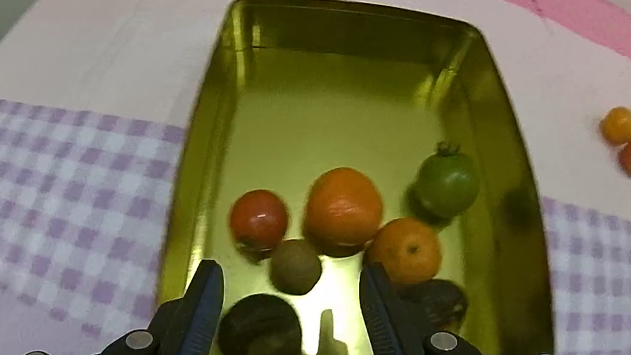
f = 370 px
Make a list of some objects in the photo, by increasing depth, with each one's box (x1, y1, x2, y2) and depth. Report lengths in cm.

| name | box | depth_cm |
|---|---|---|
| dark round fruit | [397, 279, 468, 331] | 14.8 |
| orange fruit | [367, 218, 442, 284] | 16.4 |
| dark round fruit | [269, 239, 322, 295] | 16.8 |
| orange fruit | [305, 167, 383, 247] | 16.9 |
| small red tomato | [229, 189, 288, 259] | 17.1 |
| green tomato | [414, 143, 480, 220] | 18.3 |

